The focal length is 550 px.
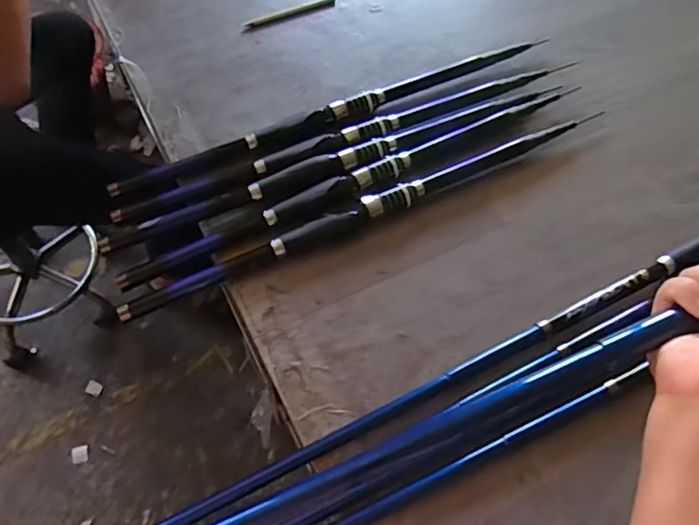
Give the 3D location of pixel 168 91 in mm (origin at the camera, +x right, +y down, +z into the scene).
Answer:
(-235, -222, 715)

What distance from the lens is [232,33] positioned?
0.775m

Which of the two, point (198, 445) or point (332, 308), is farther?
point (198, 445)

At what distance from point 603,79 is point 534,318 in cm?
39.4

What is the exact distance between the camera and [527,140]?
2.262ft

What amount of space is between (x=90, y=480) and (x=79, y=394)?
8.97 inches

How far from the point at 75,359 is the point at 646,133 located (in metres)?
1.296

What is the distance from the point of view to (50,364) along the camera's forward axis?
1326mm

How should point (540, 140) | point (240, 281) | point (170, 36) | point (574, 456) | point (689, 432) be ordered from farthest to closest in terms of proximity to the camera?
1. point (170, 36)
2. point (540, 140)
3. point (240, 281)
4. point (574, 456)
5. point (689, 432)

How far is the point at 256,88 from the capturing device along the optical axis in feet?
2.388

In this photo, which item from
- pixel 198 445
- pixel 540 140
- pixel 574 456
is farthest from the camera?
pixel 198 445

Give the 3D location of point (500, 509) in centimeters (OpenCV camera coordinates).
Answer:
(13.5, 22.1, 49.3)

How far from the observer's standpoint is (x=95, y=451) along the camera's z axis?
122.9 cm

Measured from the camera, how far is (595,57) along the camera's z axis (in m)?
0.794

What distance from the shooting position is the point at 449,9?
2.737 feet

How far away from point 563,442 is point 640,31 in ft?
2.173

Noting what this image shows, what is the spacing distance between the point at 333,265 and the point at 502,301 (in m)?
0.186

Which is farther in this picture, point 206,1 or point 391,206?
point 206,1

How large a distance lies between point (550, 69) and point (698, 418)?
624mm

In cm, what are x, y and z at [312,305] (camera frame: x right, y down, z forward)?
(-3.9, 4.5, 57.9)

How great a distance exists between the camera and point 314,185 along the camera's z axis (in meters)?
0.632

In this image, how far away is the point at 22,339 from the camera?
1308mm

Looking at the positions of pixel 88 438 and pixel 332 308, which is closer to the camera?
pixel 332 308
